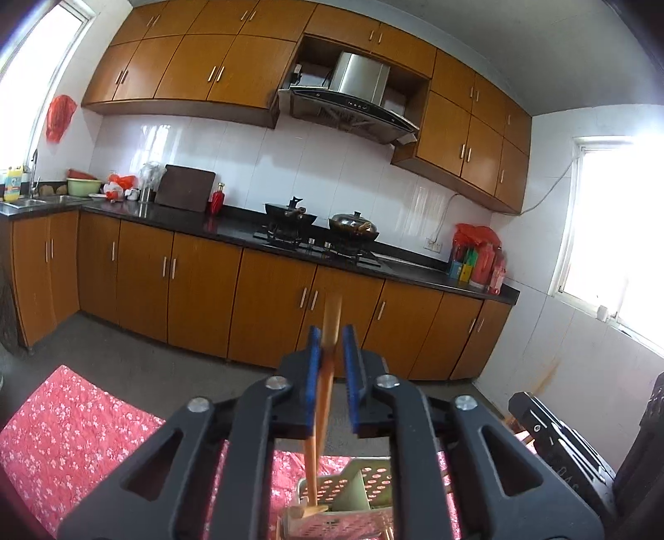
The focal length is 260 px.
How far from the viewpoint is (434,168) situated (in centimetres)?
150.3

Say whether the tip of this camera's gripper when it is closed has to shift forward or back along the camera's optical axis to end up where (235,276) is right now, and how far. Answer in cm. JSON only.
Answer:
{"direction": "forward", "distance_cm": 109.3}

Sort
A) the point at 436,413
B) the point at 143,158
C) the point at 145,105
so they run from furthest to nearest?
the point at 143,158, the point at 145,105, the point at 436,413

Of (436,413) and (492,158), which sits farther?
(492,158)

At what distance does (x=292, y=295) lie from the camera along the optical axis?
4.274 ft

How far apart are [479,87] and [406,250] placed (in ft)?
4.950

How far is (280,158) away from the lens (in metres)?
1.639

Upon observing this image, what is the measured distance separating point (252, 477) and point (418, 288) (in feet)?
4.836

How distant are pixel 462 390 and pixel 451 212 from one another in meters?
1.472

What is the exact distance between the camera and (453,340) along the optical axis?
1575mm

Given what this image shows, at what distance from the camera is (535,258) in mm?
1483

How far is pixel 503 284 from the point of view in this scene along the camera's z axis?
1.754 metres

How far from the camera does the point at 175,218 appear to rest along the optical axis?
1.225 meters

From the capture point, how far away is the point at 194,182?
1513 mm

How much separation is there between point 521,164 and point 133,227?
2793 mm

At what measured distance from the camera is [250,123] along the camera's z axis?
1.513 m

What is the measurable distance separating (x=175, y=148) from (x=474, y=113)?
222.7 cm

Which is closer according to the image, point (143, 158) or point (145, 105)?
point (145, 105)

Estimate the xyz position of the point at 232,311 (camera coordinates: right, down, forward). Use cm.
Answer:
(-52.4, 21.5, 126.8)

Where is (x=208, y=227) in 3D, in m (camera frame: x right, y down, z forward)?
(-0.657, -0.235, 1.247)

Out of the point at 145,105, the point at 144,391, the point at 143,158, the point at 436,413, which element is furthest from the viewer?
the point at 143,158

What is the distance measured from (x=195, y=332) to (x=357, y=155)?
159.2 cm

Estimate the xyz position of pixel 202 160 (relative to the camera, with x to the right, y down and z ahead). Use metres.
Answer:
(-0.921, -0.795, 1.539)

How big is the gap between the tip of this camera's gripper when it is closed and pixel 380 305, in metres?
1.310

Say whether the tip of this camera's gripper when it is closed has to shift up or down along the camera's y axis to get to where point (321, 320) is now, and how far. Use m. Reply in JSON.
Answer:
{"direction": "down", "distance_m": 0.229}

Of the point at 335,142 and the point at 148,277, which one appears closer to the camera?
the point at 148,277

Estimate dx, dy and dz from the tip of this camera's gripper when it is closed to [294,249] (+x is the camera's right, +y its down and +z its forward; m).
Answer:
(-0.184, -0.141, 1.138)
